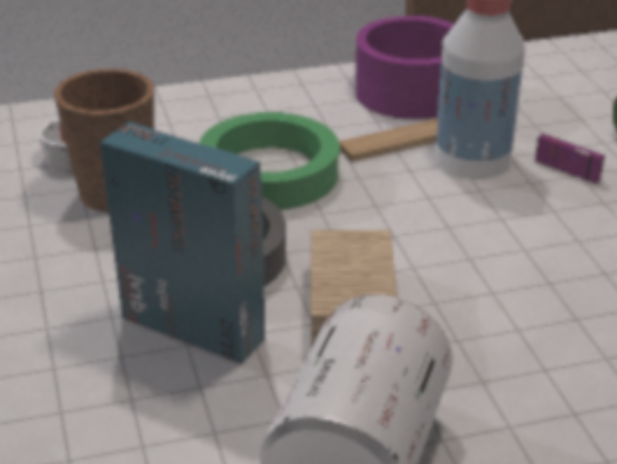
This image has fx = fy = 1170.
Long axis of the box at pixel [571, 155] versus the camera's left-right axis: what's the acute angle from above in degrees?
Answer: 39
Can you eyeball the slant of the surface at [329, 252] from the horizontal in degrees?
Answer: 0
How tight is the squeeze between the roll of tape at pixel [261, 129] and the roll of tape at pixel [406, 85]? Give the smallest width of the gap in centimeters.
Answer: 7.5
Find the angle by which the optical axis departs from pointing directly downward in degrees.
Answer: 57
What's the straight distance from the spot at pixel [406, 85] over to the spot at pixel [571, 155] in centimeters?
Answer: 14.5
